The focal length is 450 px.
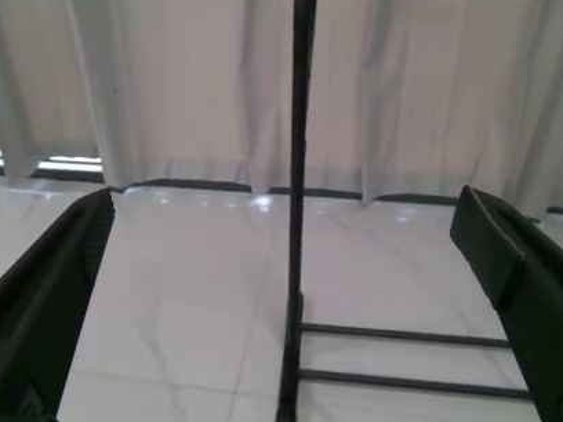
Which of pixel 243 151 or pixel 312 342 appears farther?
pixel 243 151

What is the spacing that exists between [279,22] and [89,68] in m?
0.61

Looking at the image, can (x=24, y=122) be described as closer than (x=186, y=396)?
No

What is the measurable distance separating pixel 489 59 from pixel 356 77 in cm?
40.1

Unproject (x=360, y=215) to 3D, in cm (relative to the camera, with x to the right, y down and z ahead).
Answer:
(27.5, 1.8, 159.2)

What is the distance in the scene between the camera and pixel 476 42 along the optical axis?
4.609 ft

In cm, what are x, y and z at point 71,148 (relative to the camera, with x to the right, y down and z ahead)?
(-79.9, -23.8, 164.4)

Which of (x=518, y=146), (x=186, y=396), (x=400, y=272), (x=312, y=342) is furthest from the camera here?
(x=518, y=146)

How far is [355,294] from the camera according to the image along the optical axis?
4.007ft

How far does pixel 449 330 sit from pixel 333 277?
32.5cm

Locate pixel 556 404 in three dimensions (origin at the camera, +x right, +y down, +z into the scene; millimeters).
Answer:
(90, 63, 151)

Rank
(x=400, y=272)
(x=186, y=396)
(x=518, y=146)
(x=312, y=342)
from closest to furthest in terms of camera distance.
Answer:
(x=186, y=396) < (x=312, y=342) < (x=400, y=272) < (x=518, y=146)

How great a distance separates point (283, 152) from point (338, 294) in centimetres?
61.9

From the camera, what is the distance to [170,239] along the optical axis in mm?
1413

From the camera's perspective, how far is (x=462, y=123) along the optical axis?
5.067 feet

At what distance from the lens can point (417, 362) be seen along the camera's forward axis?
1020mm

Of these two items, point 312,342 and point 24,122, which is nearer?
point 312,342

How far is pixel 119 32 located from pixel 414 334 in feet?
4.09

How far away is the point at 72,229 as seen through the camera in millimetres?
187

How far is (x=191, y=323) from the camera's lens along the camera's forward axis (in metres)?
1.09

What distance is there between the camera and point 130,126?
1581 millimetres

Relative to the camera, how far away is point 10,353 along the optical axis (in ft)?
0.41

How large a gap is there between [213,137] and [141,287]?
25.84 inches
